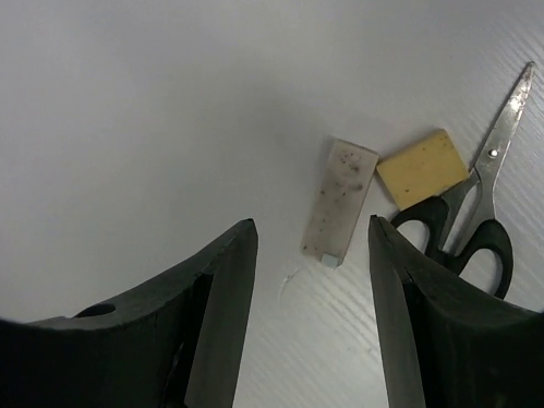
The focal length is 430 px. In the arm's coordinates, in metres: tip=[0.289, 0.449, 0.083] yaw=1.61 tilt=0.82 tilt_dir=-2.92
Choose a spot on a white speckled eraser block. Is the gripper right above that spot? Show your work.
White speckled eraser block: pixel (352, 163)
Spot straight below the gripper: (335, 206)
Offset right in the image: about 0.009 m
Offset up in the image: about 0.020 m
Image right, in the arm's axes = (cos(yaw), sin(yaw)) = (cos(1.61), sin(1.61)) = (-0.039, 0.999)
Image up, in the arm's axes = (-sin(yaw), cos(yaw)) = (-0.999, -0.039)
Move = offset right * image right + offset up * image up = 0.009 * (-0.039, 0.999) + 0.020 * (-0.999, -0.039) = (-0.020, 0.008) m
Goal = tip + move = (0.289, 0.449) + (-0.020, 0.008) = (0.269, 0.457) m
Distance to move = sqrt((-0.020)^2 + 0.008^2) = 0.022 m
Lined up (within 0.02 m)? 0.022 >= 0.02, so no
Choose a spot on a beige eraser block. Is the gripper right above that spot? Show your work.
Beige eraser block: pixel (430, 167)
Spot straight below the gripper: (335, 206)
Offset right in the image: about 0.042 m
Offset up in the image: about 0.018 m
Image right, in the arm's axes = (cos(yaw), sin(yaw)) = (cos(1.61), sin(1.61)) = (-0.039, 0.999)
Image up, in the arm's axes = (-sin(yaw), cos(yaw)) = (-0.999, -0.039)
Move = offset right * image right + offset up * image up = 0.042 * (-0.039, 0.999) + 0.018 * (-0.999, -0.039) = (-0.020, 0.041) m
Goal = tip + move = (0.289, 0.449) + (-0.020, 0.041) = (0.269, 0.490) m
Distance to move = sqrt((-0.020)^2 + 0.041^2) = 0.046 m
Lined up (within 0.02 m)? 0.046 >= 0.02, so no
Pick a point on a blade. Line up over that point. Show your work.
Blade: pixel (493, 154)
Spot straight below the gripper: (335, 206)
Offset right in the image: about 0.068 m
Offset up in the image: about 0.023 m
Image right, in the arm's axes = (cos(yaw), sin(yaw)) = (cos(1.61), sin(1.61)) = (-0.039, 0.999)
Image up, in the arm's axes = (-sin(yaw), cos(yaw)) = (-0.999, -0.039)
Move = offset right * image right + offset up * image up = 0.068 * (-0.039, 0.999) + 0.023 * (-0.999, -0.039) = (-0.026, 0.067) m
Goal = tip + move = (0.289, 0.449) + (-0.026, 0.067) = (0.263, 0.516) m
Distance to move = sqrt((-0.026)^2 + 0.067^2) = 0.072 m
Already lined up (within 0.02 m)? 0.072 >= 0.02, so no
